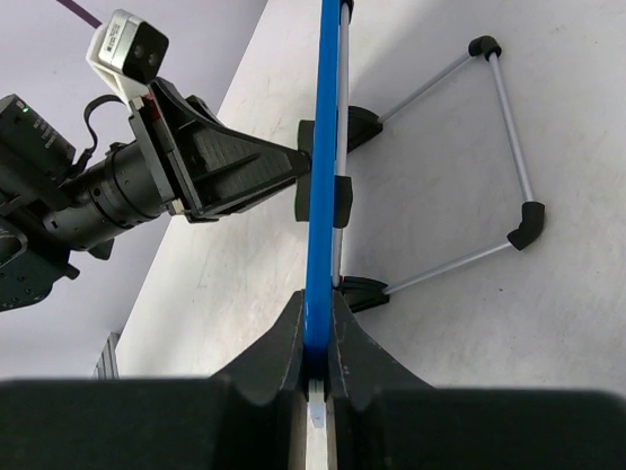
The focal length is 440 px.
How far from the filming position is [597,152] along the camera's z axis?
212 millimetres

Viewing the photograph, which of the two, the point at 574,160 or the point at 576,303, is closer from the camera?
the point at 576,303

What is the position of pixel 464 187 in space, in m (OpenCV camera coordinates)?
(0.093, -0.029, 0.271)

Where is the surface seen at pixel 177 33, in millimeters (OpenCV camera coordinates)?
(-225, -335, 743)

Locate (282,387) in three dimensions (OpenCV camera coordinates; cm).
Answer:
(-0.5, 2.5, 7.3)

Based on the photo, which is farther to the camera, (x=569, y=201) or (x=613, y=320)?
(x=569, y=201)

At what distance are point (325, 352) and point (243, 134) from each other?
0.238 metres

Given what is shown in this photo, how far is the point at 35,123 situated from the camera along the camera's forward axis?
0.995 feet

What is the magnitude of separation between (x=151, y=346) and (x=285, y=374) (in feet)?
2.062

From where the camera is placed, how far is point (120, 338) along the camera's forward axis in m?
0.855

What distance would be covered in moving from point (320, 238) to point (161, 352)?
0.562 metres

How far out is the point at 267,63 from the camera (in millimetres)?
641

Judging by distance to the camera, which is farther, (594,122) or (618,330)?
(594,122)

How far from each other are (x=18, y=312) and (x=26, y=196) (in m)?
0.565

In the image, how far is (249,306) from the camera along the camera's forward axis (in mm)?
446

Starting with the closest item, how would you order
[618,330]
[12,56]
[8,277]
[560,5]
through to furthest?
[618,330] < [560,5] < [8,277] < [12,56]

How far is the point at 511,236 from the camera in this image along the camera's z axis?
229 millimetres

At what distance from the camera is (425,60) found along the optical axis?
34.5cm

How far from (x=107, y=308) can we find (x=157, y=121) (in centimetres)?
63.4

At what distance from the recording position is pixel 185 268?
2.083 feet

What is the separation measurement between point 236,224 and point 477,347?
36.6 cm

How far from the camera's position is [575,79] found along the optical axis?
0.770ft

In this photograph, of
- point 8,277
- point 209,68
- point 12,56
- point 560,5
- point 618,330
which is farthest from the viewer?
point 209,68
